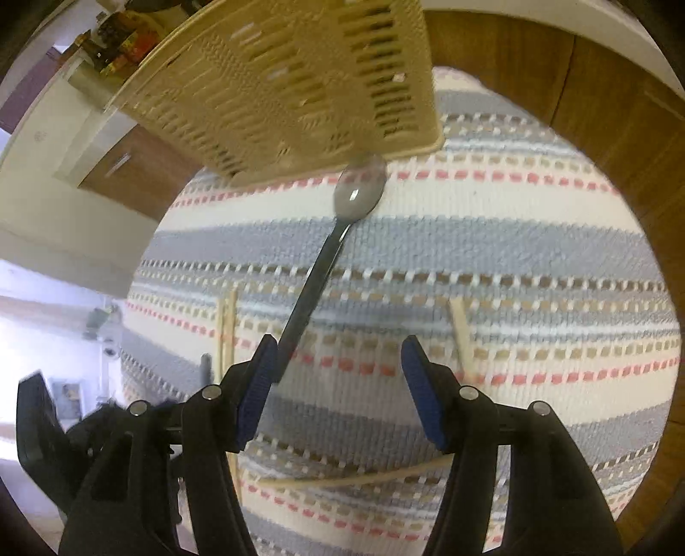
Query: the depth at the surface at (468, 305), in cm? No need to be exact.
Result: 14 cm
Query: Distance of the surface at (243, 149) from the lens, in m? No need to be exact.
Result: 0.16 m
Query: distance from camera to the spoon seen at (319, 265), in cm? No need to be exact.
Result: 17 cm
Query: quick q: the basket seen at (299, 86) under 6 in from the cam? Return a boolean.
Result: true
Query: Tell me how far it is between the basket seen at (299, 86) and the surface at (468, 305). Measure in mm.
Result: 151 mm
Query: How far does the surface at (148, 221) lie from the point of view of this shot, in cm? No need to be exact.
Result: 66 cm
